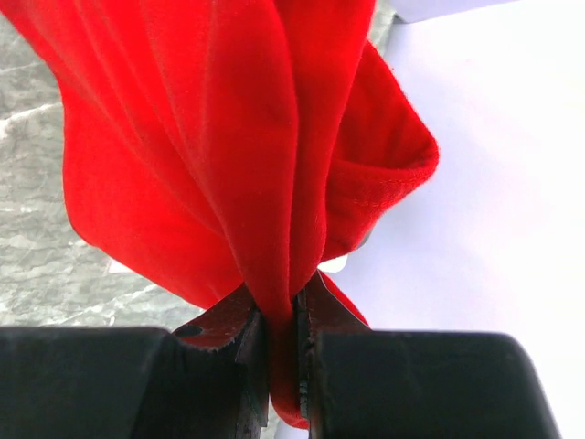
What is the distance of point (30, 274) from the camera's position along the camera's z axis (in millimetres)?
291

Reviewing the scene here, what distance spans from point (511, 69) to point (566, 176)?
13.4cm

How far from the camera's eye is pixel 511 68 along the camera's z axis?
0.39 metres

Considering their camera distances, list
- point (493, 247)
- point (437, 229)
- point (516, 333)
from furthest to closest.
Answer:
1. point (437, 229)
2. point (493, 247)
3. point (516, 333)

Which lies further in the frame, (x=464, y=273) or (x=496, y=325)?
(x=464, y=273)

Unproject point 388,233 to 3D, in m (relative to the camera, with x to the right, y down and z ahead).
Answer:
(0.118, 0.021, 0.475)

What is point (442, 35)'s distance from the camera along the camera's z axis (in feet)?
1.49

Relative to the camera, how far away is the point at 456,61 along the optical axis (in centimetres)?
43.5

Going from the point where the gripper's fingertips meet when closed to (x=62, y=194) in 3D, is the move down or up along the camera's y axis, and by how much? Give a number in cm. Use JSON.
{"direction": "up", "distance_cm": 3.7}

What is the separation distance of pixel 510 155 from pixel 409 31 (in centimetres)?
23.6

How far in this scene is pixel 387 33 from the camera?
1.546 ft

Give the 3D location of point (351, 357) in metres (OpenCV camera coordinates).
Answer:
(0.005, 0.013, 0.032)

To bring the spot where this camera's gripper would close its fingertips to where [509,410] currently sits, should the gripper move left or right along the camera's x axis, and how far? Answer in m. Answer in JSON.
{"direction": "right", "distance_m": 0.023}

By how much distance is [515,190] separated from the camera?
1.202 feet

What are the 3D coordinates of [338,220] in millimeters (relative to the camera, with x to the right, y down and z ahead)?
(15, 1, 135)

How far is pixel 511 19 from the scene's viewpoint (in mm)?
392

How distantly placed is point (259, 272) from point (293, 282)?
0.01 meters

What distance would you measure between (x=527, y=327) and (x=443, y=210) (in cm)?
14.8

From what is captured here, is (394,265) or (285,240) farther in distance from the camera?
(394,265)

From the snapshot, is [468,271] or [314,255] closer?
[314,255]

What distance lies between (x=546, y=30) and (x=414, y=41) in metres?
0.16

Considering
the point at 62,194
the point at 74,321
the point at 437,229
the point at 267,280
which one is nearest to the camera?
the point at 267,280

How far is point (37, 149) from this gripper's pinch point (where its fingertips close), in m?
0.24

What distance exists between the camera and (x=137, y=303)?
0.35 m

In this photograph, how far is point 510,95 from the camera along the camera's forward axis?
0.38m

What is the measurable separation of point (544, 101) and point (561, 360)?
24.9cm

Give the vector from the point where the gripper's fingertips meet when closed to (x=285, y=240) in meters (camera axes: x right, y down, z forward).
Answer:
(0.001, -0.012, -0.048)
